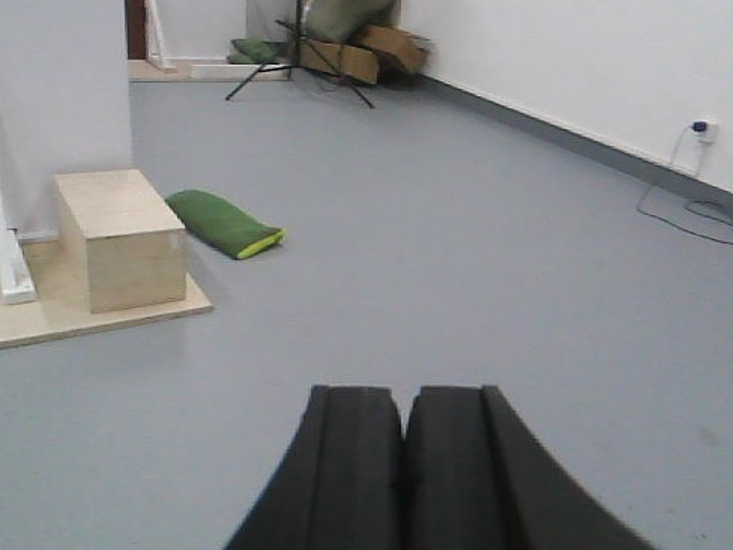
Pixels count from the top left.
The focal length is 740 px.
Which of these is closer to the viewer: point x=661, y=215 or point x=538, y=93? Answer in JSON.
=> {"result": "point x=661, y=215"}
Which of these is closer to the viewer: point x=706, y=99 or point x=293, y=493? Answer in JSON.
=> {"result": "point x=293, y=493"}
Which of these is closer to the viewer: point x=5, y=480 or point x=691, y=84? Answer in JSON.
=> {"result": "point x=5, y=480"}
